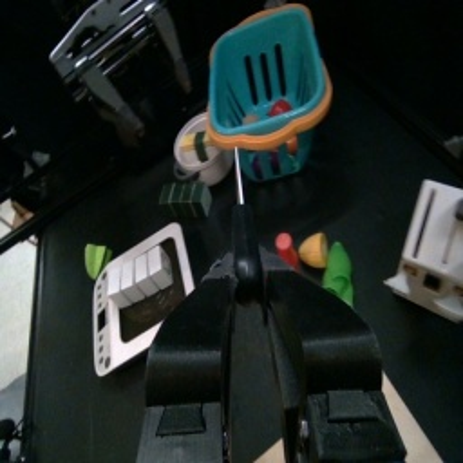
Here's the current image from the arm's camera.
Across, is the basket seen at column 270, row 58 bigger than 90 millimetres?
Yep.
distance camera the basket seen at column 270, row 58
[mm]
572 millimetres.
